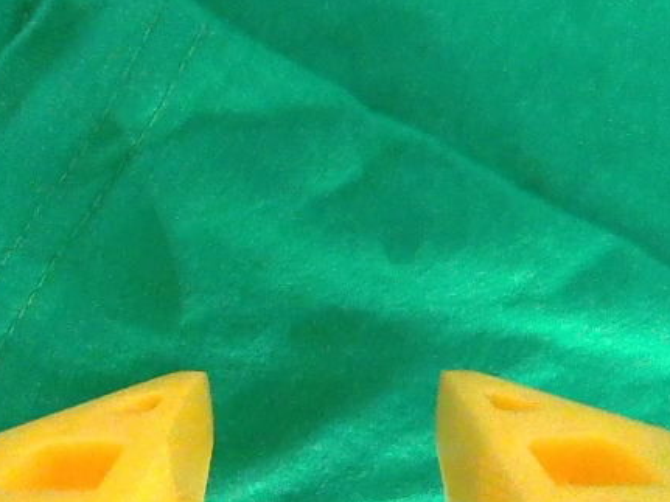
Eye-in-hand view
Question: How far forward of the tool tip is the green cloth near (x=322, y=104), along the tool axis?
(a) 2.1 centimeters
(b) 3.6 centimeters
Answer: a

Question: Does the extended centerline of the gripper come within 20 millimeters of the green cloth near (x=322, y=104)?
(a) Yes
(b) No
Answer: b

